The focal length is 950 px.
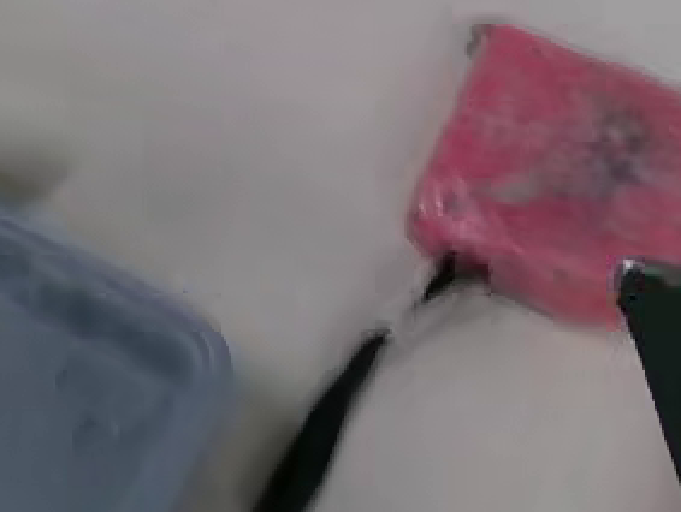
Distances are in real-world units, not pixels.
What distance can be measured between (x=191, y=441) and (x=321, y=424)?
0.03 metres

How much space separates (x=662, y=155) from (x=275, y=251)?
0.263ft

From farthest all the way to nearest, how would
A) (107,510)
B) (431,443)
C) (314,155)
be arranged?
(314,155) → (431,443) → (107,510)

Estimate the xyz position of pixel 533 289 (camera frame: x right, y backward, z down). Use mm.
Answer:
(36, -189, 6)

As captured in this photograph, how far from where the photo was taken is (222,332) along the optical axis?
17.7 centimetres

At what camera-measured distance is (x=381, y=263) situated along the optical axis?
0.627 ft

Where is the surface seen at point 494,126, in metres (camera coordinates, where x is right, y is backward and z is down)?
(0.031, -0.197, -0.027)

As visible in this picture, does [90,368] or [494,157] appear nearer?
[90,368]

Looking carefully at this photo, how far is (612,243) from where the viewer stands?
0.615ft

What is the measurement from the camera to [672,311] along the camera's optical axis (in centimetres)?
9.5

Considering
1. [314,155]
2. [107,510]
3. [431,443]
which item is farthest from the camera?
[314,155]

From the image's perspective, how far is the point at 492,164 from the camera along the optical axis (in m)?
0.19

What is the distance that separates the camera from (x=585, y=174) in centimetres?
19.4

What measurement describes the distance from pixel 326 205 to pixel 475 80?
0.137ft

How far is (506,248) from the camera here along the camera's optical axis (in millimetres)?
185

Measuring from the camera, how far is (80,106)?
20.0cm

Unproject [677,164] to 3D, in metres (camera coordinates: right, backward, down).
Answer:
(0.066, -0.197, -0.018)

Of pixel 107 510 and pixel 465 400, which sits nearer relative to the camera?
pixel 107 510

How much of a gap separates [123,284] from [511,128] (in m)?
0.09

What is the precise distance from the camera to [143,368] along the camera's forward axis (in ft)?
0.53

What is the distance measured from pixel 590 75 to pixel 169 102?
9.0 cm

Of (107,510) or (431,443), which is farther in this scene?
(431,443)
